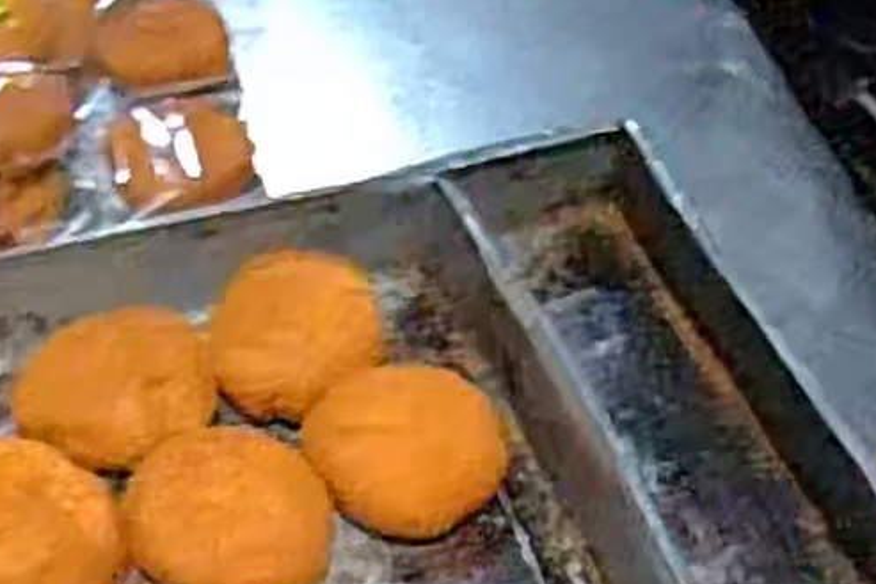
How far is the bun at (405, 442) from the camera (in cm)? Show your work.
Edges: (302, 450), (511, 450)
Physical size: about 10.6 cm
Apparent size = 511 - 302 = 209 px
Focal length: about 1350 px
Distance = focal length * physical size / apparent size = 1350 * 10.6 / 209 = 68.5 cm
